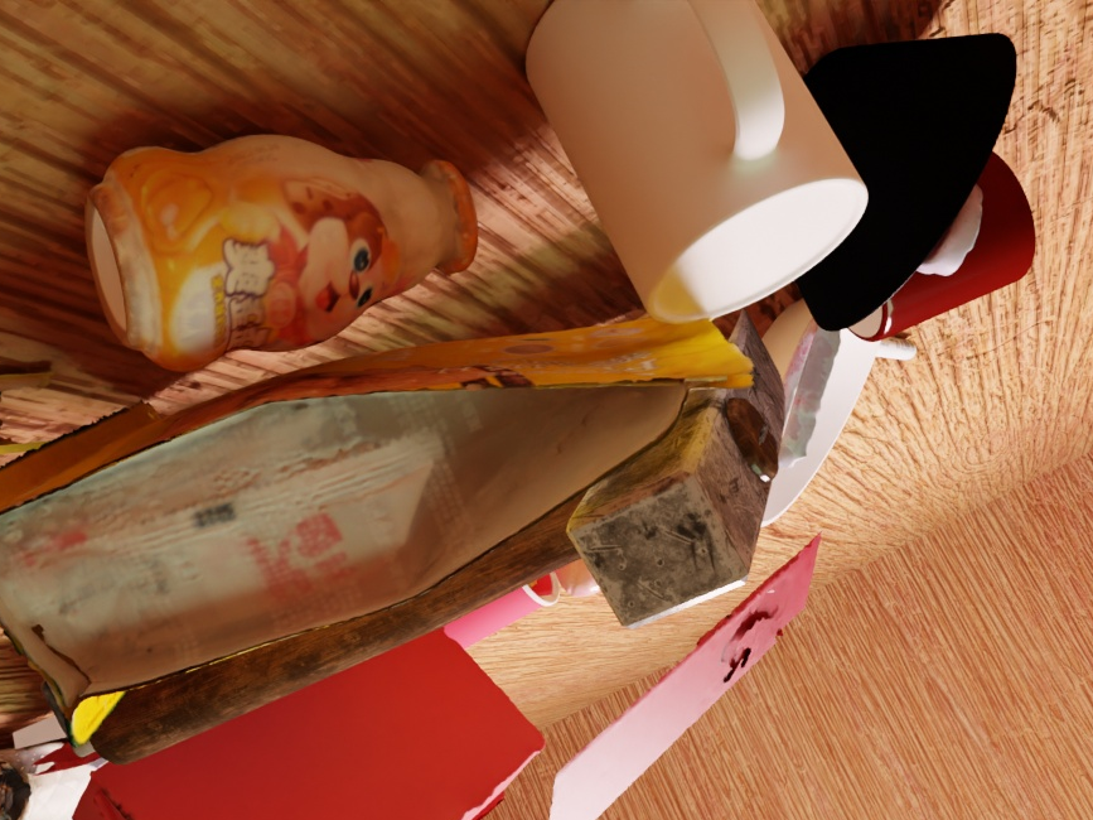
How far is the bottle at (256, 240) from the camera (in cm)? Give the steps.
Opposite edges: (90, 267), (477, 225)
Physical span ≈ 11.5 cm
Apparent span = √((477 - 90)² + (267 - 225)²) = 389 px
Focal length ≈ 1160 px
Depth = focal length · physical span / apparent span = 1160 · 11.5 / 389 = 34.3 cm
